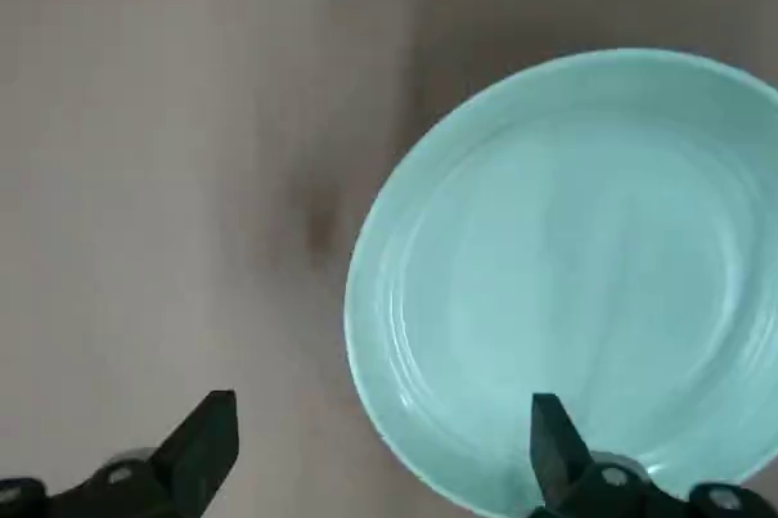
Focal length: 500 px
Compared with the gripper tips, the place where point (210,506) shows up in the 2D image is lower.
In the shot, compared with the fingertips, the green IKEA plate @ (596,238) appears higher.
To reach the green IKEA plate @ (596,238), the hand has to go right.
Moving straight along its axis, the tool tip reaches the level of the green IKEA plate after 2.3 inches.
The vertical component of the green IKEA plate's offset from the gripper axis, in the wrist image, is 1.7 inches up.
